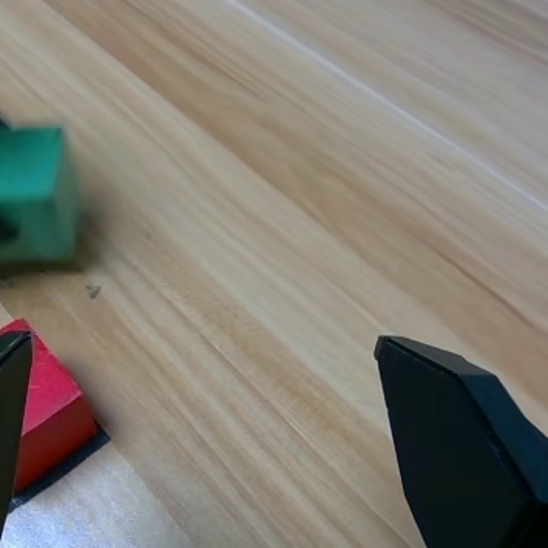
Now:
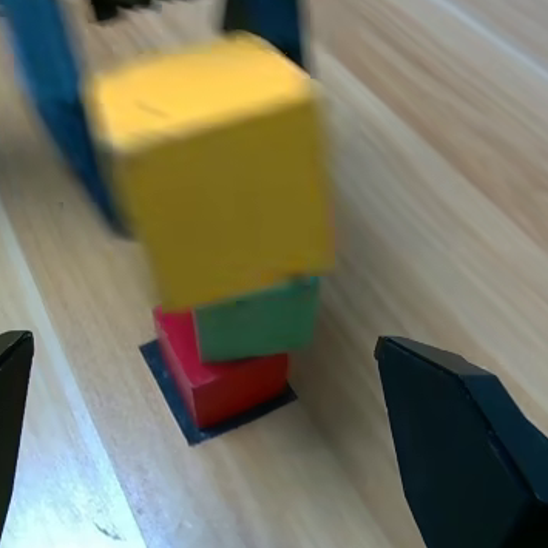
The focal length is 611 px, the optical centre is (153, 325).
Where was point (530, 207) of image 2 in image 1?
[317, 194]
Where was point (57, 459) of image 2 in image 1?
out of view
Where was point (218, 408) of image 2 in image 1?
[22, 471]
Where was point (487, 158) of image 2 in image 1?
[272, 147]
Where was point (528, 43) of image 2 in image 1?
[298, 26]
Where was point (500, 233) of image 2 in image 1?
[293, 225]
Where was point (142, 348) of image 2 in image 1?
out of view
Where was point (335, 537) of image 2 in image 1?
out of view
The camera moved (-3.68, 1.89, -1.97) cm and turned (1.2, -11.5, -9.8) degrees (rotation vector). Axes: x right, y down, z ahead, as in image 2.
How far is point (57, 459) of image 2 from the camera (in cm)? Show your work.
Match in image 1: out of view, so can't triangulate
Depth by eye ≈ 25.2 cm
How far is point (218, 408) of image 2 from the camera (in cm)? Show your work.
Match in image 1: (22, 471)
Lens distortion: small
With the camera's turn undone = (22, 471) rotated by (-1.2, 11.5, 9.8) degrees = (122, 467)
Parallax in x = 122 − 218 = -96 px
Pixels from centre = 122 − 153 = -31 px
Depth = (focal length × move right − pixels from centre × move ahead) / parallax = (611 × (-3.68) − (-31) × (-1.97)) / (-96) = (-2248.48 − 61.07) / (-96) = -2309.55 / (-96) = 24.1 cm
